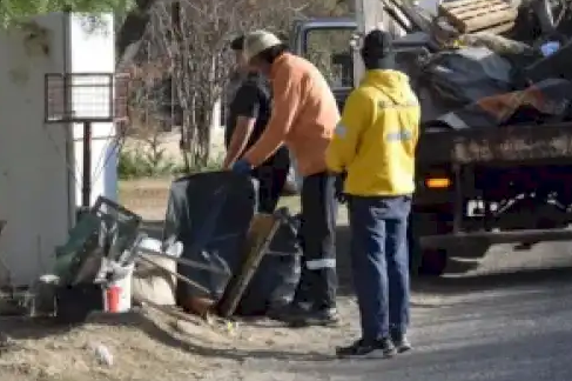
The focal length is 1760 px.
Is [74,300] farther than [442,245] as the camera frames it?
No

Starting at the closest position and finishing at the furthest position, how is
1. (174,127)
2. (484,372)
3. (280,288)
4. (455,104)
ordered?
(484,372) → (280,288) → (455,104) → (174,127)

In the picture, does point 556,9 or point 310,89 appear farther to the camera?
point 556,9

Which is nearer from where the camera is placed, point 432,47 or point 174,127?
point 432,47

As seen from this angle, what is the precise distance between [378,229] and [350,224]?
8.8 inches

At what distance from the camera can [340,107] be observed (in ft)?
54.5

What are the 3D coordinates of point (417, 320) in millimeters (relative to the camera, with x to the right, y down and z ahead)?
(895, 882, 12039)

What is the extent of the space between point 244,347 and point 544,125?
3733 mm

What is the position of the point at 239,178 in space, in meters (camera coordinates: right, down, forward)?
(-0.31, -0.08, 11.53)

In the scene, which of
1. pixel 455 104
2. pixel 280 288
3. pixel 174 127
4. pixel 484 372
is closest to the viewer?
pixel 484 372

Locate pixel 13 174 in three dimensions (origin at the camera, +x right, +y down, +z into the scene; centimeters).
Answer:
(-195, -11, 1257)

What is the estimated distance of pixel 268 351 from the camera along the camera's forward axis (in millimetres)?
10638

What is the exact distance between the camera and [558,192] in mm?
13674

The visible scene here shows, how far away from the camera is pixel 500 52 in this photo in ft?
47.1

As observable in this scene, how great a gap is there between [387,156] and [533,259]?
214 inches

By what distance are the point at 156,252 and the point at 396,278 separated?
164cm

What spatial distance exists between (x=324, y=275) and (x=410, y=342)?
845 mm

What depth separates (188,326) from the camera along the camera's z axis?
434 inches

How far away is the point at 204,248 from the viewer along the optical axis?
37.7 feet

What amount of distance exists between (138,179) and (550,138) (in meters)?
12.1

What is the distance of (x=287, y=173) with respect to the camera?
13199 millimetres

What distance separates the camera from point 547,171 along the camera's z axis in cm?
1360

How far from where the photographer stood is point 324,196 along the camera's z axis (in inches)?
443
